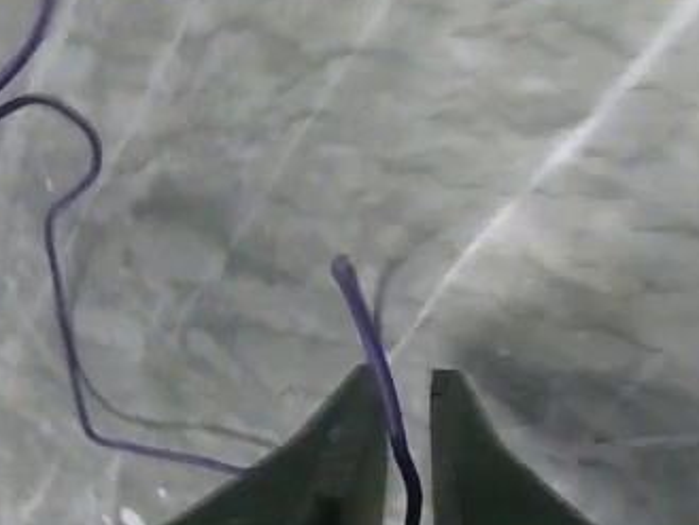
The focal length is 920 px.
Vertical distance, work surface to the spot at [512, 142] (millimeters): 0
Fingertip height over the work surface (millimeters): 15
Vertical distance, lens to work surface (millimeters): 132
